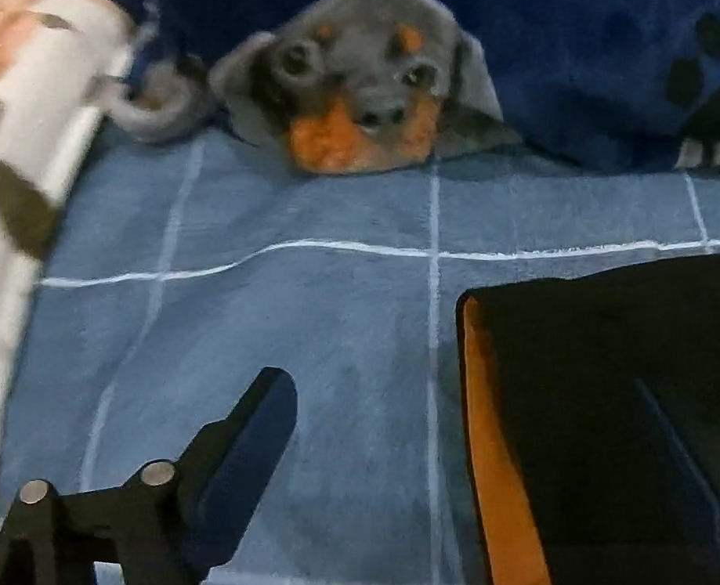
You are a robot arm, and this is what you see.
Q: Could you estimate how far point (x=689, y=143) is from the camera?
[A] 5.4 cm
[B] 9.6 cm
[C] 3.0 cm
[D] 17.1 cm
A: [D] 17.1 cm
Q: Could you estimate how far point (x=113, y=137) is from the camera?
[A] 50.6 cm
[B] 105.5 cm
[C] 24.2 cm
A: [C] 24.2 cm
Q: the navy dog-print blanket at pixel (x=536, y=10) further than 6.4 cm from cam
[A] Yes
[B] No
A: [A] Yes
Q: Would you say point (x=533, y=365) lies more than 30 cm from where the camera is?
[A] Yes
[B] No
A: [B] No
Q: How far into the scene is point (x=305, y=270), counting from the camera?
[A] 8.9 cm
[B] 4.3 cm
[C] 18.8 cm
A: [C] 18.8 cm
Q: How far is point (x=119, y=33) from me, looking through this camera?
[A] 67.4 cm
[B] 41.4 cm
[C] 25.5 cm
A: [C] 25.5 cm
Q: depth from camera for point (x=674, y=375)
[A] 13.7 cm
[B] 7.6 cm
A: [A] 13.7 cm
